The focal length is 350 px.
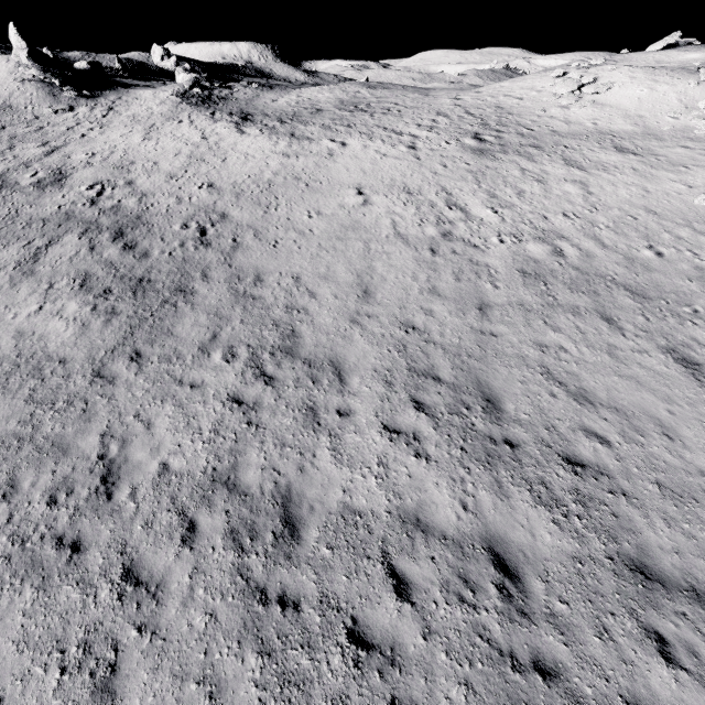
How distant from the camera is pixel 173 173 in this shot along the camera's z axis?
66.7 feet

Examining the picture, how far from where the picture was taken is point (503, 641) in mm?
5605

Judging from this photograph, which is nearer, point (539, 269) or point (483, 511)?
point (483, 511)

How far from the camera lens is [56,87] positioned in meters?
32.6

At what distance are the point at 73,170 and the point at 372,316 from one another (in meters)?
21.3

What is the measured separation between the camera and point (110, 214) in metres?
16.7

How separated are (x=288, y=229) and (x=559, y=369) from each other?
12.2 metres

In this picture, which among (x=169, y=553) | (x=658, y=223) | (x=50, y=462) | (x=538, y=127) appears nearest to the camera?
(x=169, y=553)

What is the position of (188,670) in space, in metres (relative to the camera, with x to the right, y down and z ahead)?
(-2.48, 4.81, 5.34)

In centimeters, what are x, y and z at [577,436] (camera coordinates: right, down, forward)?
(544, 203, 851)

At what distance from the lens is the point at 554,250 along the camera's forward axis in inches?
582

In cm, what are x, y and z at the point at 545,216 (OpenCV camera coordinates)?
(914, -643, 1667)

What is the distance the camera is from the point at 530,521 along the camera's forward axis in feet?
23.1

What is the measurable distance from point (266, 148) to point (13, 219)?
1440 centimetres

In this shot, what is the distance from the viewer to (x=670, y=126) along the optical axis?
72.4 ft

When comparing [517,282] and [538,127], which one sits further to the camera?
[538,127]

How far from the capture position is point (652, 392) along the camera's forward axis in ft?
31.2

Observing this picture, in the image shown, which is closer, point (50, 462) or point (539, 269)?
point (50, 462)

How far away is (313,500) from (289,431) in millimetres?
1838

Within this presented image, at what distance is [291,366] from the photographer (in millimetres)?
10148

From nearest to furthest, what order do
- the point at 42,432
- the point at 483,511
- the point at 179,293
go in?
1. the point at 483,511
2. the point at 42,432
3. the point at 179,293

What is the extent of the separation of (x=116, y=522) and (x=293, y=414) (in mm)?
4140

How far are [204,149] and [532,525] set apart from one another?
89.1 ft
